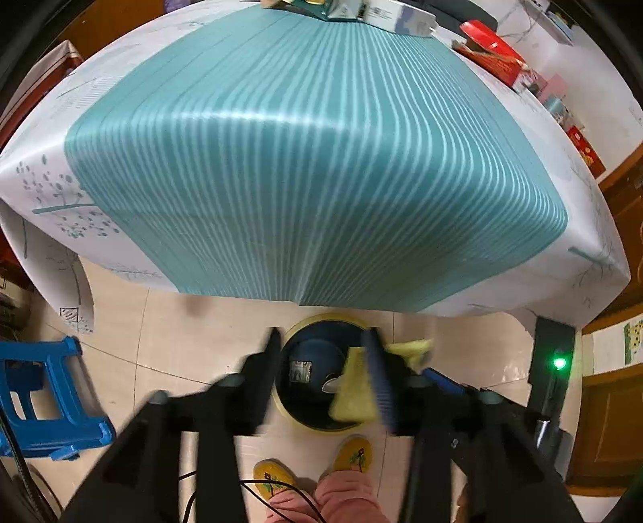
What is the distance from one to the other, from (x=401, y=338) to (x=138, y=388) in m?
0.815

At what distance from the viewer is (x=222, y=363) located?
60.8 cm

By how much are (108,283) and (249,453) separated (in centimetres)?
71.0

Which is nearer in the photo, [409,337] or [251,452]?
[251,452]

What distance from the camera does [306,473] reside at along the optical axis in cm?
52.7

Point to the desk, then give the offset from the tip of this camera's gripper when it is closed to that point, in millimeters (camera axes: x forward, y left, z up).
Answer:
(314, 161), offset (-61, 2, 68)

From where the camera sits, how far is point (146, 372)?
21.90 inches

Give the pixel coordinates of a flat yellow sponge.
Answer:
[356,392]

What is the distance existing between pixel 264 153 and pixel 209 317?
2.193 ft

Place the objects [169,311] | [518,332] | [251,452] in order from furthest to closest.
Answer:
1. [518,332]
2. [169,311]
3. [251,452]

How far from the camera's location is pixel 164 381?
55.9 centimetres

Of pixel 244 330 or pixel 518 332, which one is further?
pixel 518 332

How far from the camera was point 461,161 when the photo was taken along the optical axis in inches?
2.56

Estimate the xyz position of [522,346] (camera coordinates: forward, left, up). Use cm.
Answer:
(71.4, -81.4, -30.0)

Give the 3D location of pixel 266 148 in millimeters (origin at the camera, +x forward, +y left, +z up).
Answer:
(66, 16, 37)

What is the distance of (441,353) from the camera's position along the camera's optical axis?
678 millimetres

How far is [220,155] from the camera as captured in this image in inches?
2.64

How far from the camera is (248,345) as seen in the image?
2.085 feet

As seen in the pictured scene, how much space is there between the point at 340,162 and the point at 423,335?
2.406ft
